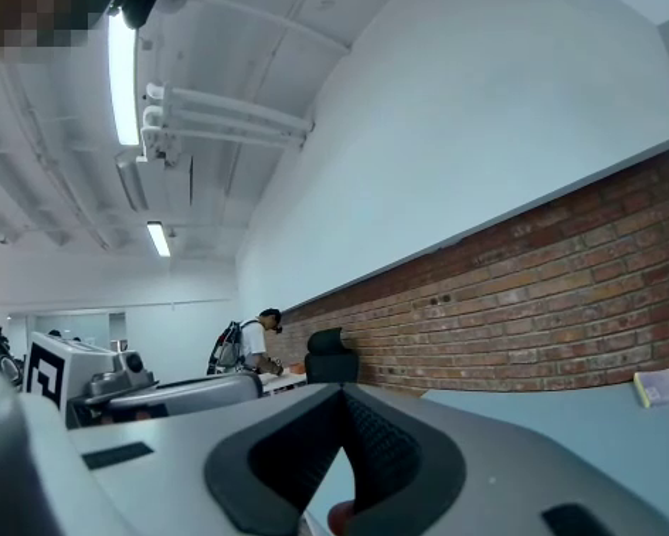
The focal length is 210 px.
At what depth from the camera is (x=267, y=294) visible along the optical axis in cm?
271.7

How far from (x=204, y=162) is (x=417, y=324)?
2736mm

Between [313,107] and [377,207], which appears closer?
[377,207]

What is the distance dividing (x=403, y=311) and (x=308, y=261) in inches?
35.46

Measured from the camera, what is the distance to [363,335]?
1370mm

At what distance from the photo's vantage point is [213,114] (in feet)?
4.742

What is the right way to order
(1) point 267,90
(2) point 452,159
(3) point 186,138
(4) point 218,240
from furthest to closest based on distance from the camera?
(4) point 218,240
(3) point 186,138
(1) point 267,90
(2) point 452,159

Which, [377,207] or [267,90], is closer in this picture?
[377,207]

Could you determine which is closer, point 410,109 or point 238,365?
point 410,109

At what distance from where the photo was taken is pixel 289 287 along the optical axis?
6.740ft

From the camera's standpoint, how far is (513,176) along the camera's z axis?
0.543 metres

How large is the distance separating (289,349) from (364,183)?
6.864 ft

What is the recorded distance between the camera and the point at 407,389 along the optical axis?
1053 mm

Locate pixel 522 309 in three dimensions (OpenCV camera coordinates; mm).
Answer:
(697, 147, 621)

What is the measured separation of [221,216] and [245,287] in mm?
1349

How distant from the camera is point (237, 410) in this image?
0.072 meters

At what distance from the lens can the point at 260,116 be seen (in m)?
1.488

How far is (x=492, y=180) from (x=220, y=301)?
481.4 centimetres

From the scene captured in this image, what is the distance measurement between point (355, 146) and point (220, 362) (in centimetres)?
182.5

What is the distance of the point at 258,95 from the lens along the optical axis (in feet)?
5.178

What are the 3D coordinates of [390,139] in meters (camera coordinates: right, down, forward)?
(0.275, -0.656, 0.985)

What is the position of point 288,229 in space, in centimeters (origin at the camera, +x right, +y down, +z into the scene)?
(-44.8, -38.1, 206.1)

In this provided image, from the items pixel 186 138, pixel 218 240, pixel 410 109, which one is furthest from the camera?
pixel 218 240
